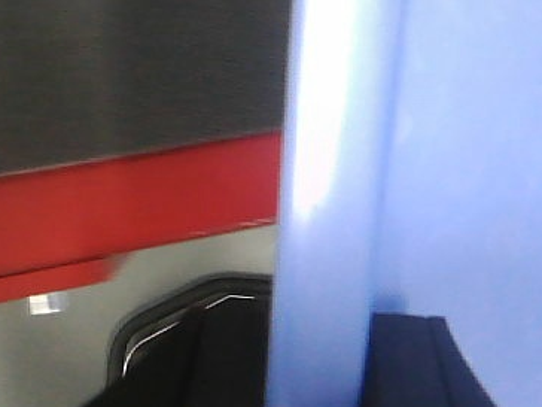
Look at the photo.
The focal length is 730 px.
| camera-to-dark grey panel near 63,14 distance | 10.3 inches |
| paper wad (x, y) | no paper wad visible |
